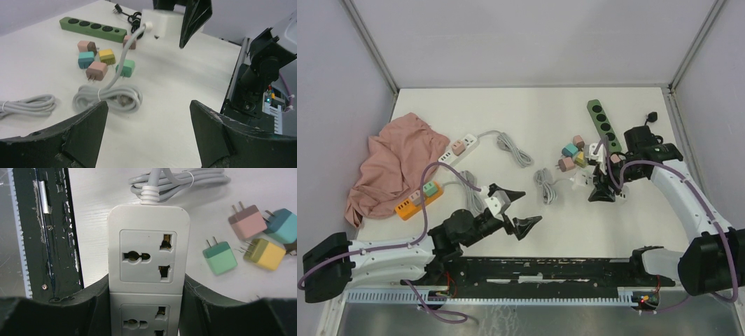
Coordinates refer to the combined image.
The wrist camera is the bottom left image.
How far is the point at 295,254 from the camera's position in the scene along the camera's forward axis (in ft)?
0.832

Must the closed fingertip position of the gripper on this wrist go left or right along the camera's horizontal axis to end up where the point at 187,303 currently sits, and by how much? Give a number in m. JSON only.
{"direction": "right", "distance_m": 0.025}

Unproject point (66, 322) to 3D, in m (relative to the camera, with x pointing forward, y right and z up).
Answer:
(0.053, -0.029, -0.024)

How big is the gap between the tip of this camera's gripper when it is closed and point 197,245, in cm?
16.6

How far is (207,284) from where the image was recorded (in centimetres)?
28.1

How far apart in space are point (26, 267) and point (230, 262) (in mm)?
405

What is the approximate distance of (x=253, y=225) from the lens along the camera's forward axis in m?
0.247

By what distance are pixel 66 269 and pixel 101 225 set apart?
0.117 m

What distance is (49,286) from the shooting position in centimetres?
31.3

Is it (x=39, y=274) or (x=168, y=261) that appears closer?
(x=168, y=261)

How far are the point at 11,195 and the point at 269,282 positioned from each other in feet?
1.785

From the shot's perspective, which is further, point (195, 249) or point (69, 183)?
point (69, 183)

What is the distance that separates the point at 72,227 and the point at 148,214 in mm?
276

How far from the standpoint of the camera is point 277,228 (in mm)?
242

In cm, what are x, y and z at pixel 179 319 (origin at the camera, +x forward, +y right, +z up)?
(11.4, 2.4, -5.1)

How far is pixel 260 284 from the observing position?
27.0 centimetres

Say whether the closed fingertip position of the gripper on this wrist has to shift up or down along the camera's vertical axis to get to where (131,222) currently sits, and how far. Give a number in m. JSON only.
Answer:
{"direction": "up", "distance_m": 0.034}

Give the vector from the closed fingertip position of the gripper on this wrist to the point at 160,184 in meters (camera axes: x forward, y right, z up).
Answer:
(0.050, 0.019, 0.107)

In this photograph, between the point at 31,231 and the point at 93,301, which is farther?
the point at 31,231

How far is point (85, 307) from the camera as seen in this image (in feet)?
0.210

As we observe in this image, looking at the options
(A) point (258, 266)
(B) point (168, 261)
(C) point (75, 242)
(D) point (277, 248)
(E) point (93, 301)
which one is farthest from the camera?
(C) point (75, 242)

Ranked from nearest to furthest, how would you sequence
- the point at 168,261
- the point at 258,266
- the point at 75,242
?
1. the point at 168,261
2. the point at 258,266
3. the point at 75,242

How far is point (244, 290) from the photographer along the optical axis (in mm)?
273

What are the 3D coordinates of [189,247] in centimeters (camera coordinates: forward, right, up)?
(28.4, 7.8, 0.9)

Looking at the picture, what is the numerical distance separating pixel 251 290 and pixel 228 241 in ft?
0.323

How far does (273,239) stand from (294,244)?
1.11 inches

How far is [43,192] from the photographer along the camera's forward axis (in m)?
0.317
